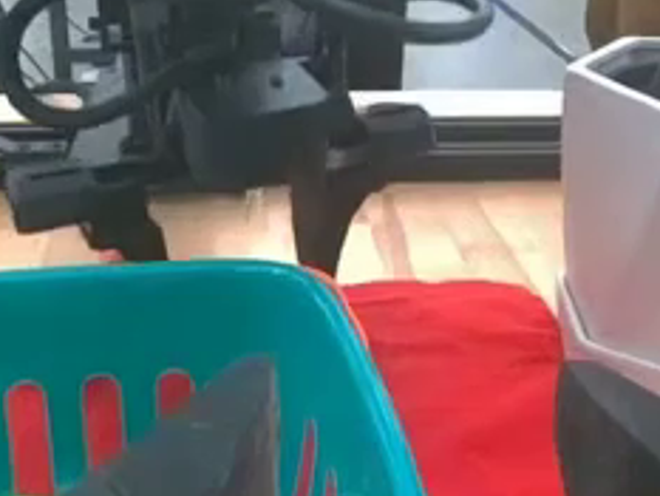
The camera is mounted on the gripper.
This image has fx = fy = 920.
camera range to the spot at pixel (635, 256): 0.377 metres
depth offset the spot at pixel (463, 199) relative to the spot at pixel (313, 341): 0.311 metres
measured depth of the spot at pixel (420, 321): 0.461 metres
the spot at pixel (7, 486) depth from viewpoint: 0.331 metres
